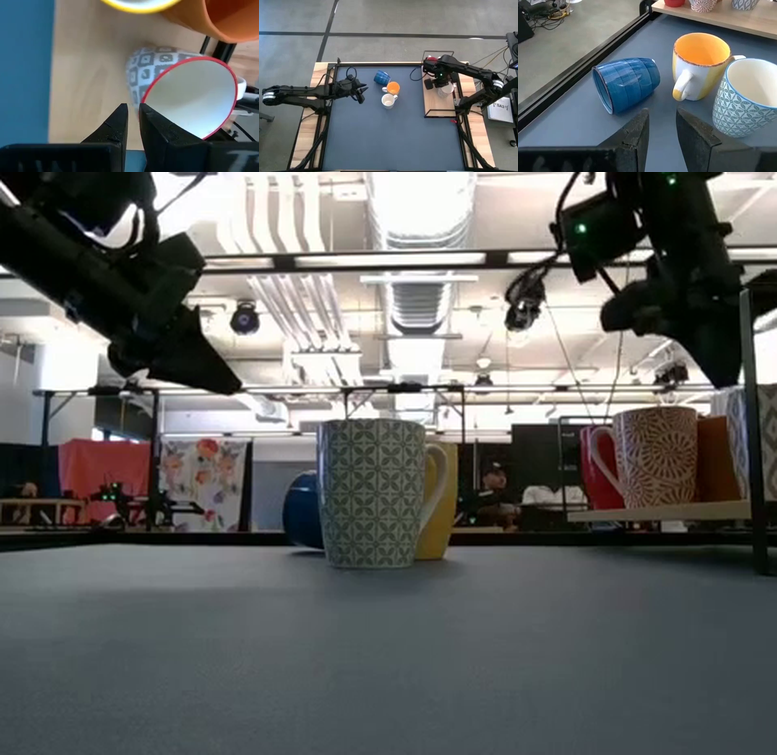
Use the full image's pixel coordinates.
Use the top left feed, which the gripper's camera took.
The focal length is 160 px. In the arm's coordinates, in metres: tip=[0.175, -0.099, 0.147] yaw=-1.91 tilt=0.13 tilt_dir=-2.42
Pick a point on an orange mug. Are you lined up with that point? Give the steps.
Orange mug: pixel (233, 19)
Where the gripper would land: (120, 64)
Gap right in the picture ≈ 0.104 m
Gap up in the picture ≈ 0.060 m
Picture right, in the arm's axes = (cos(yaw), sin(yaw)) = (cos(-1.91), sin(-1.91)) = (-0.333, -0.943)
Picture up, in the arm's axes = (-sin(yaw), cos(yaw)) = (0.943, -0.333)
Move = gap right · picture right + gap up · picture up = 0.104 · (-0.333, -0.943) + 0.060 · (0.943, -0.333) = (0.022, -0.118) m
New position = tip + move = (0.175, -0.099) + (0.022, -0.118) = (0.197, -0.217) m
Length of the move = √(0.022² + (-0.118)²) = 0.120 m
Lined up (within 0.02 m)? 0.120 ≥ 0.02, so no
